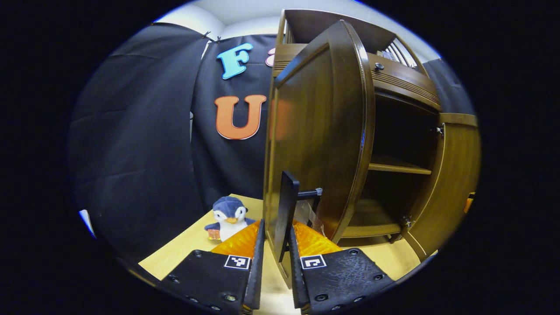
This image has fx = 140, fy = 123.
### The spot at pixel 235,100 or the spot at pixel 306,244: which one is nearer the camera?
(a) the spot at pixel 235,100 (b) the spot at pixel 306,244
(b) the spot at pixel 306,244

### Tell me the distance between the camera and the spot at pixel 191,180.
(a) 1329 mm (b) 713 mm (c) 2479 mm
(b) 713 mm

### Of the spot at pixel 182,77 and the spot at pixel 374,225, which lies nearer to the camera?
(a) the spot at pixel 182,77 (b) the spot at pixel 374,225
(b) the spot at pixel 374,225

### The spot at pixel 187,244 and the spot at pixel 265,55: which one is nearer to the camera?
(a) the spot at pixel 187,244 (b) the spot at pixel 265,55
(a) the spot at pixel 187,244

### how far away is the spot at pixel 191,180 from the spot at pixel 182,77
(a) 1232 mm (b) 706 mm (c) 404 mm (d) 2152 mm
(b) 706 mm

